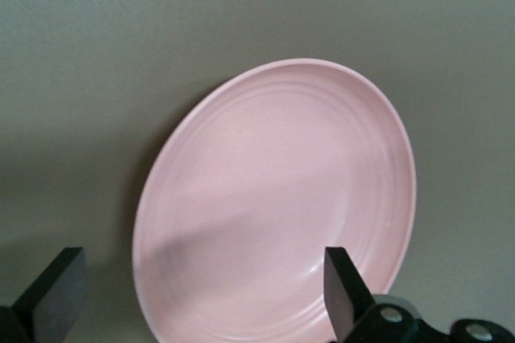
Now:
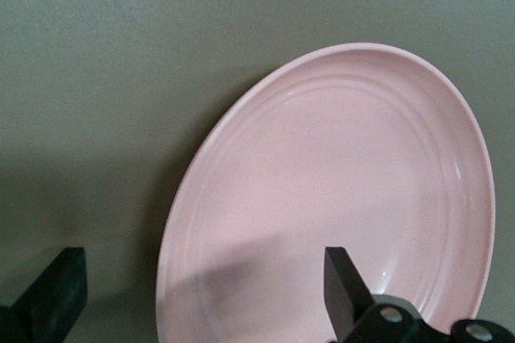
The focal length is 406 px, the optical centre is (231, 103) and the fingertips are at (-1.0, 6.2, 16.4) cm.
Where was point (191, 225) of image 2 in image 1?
[159, 207]
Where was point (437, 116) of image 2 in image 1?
[366, 110]
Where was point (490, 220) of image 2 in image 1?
[411, 192]
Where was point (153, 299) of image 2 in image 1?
[135, 265]
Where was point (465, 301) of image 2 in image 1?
[393, 255]
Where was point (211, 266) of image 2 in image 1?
[179, 238]
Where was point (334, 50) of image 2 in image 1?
[275, 65]
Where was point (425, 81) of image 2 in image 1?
[354, 84]
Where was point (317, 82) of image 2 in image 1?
[262, 89]
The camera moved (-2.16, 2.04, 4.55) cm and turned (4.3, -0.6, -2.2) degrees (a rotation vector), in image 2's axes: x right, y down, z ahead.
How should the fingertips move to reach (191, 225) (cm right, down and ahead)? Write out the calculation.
In image 1: (159, 207)
Lens distortion: small
With the camera's turn undone = (159, 207) rotated by (-4.3, 0.6, 2.2) degrees = (157, 237)
Disparity in x = 157 - 191 = -34 px
Pixels from centre = 157 - 231 = -74 px
Depth = (focal length * move right - pixels from centre * move ahead) / disparity = (406 * (-2.16) - (-74) * 4.55) / (-34) = (-876.96 - (-336.7)) / (-34) = -540.26 / (-34) = 15.9 cm
Right of the camera = (x - centre x) * depth / focal length = (191 - 231) * 15.9 / 406 = -1.6 cm
Down from the camera = (y - centre y) * depth / focal length = (225 - 103) * 15.9 / 406 = 4.8 cm
From the fingertips = (right, down, depth) - fingertips = (-1.6, 4.8, 15.9) - (-1.0, 6.2, 16.4) = (-0.6, -1.4, -0.5) cm
Between the fingers? maybe
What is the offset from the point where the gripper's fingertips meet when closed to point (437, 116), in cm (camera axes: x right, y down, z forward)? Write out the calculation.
In image 1: (366, 110)
Lens distortion: small
With the camera's turn undone = (366, 110) rotated by (-4.3, 0.6, 2.2) degrees = (370, 146)
Disparity in x = 370 - 437 = -67 px
Pixels from centre = 370 - 231 = 139 px
Depth = (focal length * move right - pixels from centre * move ahead) / disparity = (406 * (-2.16) - 139 * 4.55) / (-67) = (-876.96 - 632.45) / (-67) = -1509.41 / (-67) = 22.5 cm
Right of the camera = (x - centre x) * depth / focal length = (437 - 231) * 22.5 / 406 = 11.4 cm
Down from the camera = (y - centre y) * depth / focal length = (116 - 103) * 22.5 / 406 = 0.7 cm
From the fingertips = (right, down, depth) - fingertips = (11.4, 0.7, 22.5) - (-1.0, 6.2, 16.4) = (12.4, -5.5, 6.1) cm
Between the fingers? no
